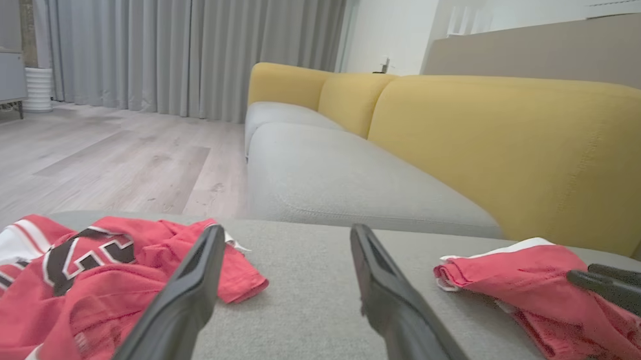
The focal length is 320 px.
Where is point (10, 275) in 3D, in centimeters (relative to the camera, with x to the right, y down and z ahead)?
(-22.3, 6.7, 19.3)

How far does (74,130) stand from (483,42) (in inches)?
102.80

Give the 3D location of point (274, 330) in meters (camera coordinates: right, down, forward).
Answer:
(-0.036, 0.121, 0.240)

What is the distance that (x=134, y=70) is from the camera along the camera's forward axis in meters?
3.250

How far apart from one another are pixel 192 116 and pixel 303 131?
258.4 centimetres

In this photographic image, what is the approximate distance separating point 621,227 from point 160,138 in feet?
8.264

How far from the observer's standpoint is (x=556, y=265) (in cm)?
29.1

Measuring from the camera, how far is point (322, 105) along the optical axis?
273.9 centimetres

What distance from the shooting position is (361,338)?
250 millimetres

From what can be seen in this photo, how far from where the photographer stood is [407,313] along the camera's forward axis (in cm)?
7.1

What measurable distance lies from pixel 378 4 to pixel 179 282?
2.987 m

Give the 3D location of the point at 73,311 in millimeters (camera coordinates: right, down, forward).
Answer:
(-144, 76, 161)

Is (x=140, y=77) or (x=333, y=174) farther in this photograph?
(x=140, y=77)

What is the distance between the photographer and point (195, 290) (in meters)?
0.069

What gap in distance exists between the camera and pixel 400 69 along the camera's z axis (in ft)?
7.103

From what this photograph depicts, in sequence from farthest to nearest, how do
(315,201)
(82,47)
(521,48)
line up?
(82,47) > (521,48) > (315,201)

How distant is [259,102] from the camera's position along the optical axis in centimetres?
282.6

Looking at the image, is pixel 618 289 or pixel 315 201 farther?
pixel 315 201

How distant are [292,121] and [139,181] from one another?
0.833 m

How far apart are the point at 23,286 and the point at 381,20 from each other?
2.786 m

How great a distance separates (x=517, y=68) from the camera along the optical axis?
1.289 meters

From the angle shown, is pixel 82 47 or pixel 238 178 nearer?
pixel 238 178

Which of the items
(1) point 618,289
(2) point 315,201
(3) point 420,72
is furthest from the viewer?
(3) point 420,72
